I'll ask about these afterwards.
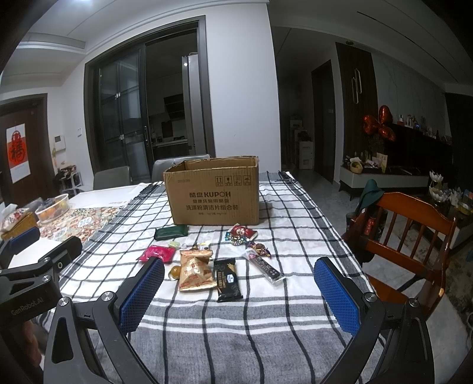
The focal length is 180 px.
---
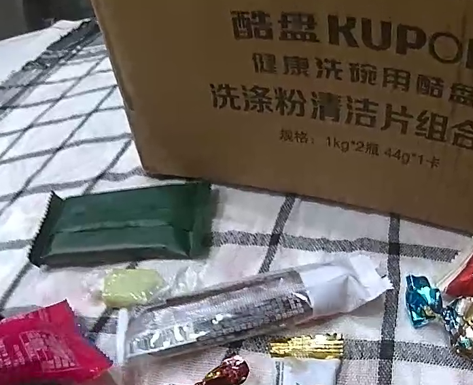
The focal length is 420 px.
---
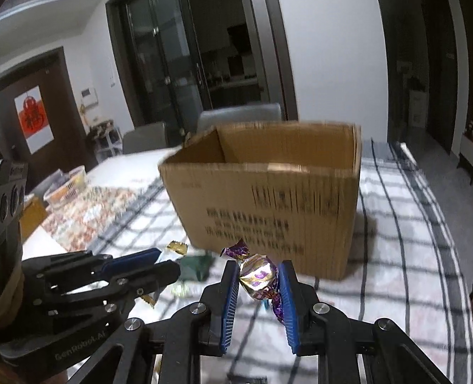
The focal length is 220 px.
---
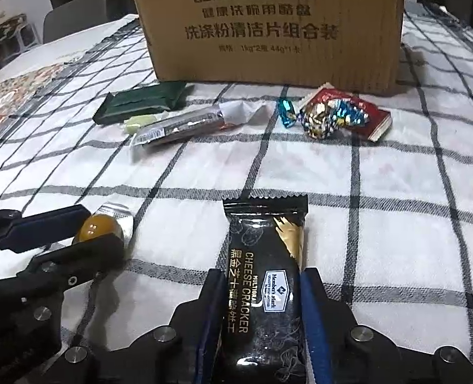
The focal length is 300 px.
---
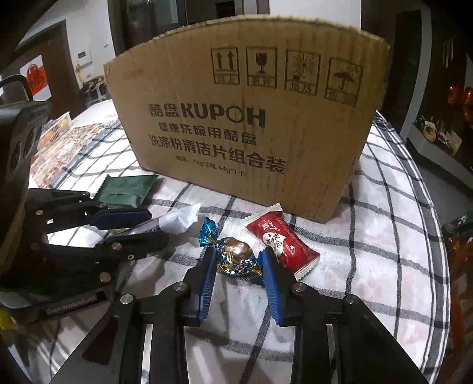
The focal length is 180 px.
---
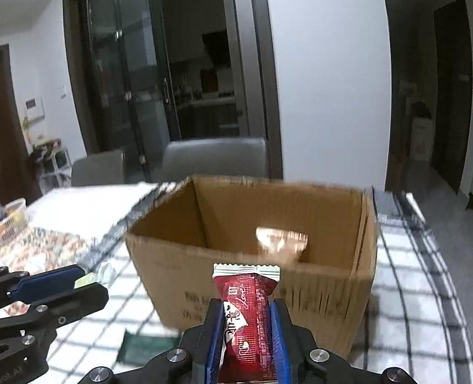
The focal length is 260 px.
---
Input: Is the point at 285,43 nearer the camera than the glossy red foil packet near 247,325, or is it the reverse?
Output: the glossy red foil packet near 247,325
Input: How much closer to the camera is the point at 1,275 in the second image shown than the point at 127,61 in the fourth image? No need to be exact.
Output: 201 mm
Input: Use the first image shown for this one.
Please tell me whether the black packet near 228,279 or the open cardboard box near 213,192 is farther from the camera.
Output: the open cardboard box
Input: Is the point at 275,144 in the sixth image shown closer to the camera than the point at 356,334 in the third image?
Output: no
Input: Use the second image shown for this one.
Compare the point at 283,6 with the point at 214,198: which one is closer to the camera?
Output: the point at 283,6
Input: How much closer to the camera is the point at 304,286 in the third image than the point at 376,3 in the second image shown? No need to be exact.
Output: 47 mm
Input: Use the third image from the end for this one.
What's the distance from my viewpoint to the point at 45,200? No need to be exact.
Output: 209 mm
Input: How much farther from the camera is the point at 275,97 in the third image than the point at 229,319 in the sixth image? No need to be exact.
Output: 1383 mm
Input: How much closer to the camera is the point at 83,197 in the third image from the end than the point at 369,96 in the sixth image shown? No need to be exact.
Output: 935 mm
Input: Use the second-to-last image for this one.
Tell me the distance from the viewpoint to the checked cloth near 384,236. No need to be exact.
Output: 139 mm
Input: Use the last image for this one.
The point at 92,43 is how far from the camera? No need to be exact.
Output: 1562 mm
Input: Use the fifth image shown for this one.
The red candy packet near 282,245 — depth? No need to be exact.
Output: 127 mm
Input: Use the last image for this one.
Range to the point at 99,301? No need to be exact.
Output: 134 mm
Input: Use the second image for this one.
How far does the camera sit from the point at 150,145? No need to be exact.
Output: 223 mm
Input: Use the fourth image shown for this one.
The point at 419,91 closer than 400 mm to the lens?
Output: yes
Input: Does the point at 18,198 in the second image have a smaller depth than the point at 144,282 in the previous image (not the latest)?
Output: no
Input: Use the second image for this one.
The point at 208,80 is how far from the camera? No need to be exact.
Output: 185 mm
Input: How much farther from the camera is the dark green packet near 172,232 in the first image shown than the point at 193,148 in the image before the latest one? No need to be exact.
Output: 289 mm
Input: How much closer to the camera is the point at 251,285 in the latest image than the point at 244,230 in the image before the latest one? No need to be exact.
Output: 43 mm
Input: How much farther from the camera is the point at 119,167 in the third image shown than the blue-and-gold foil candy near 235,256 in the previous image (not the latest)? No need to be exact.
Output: 797 mm
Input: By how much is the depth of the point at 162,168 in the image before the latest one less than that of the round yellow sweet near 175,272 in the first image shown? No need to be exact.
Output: 113 mm
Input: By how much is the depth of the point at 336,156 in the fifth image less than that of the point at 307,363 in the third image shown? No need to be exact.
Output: 63 mm
